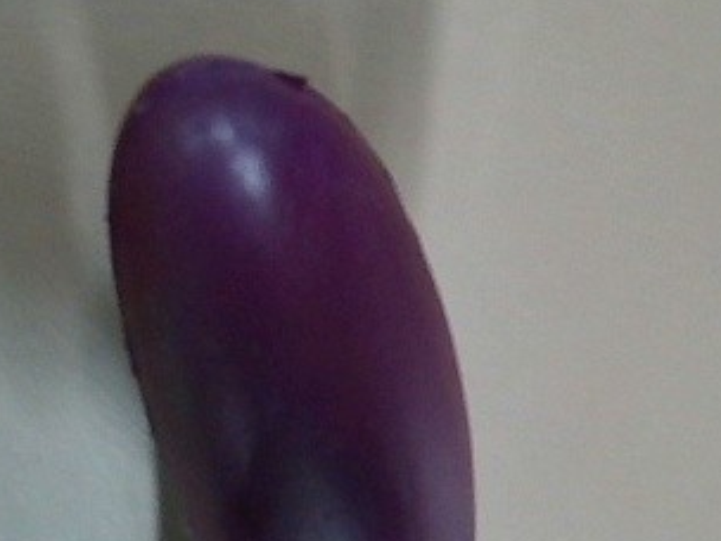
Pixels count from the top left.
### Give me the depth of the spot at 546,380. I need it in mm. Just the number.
193

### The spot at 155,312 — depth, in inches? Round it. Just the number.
4

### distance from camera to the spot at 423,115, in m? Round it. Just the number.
0.16

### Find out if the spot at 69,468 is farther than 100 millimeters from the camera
Yes.

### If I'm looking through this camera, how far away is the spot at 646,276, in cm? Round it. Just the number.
19

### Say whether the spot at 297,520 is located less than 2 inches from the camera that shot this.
No.

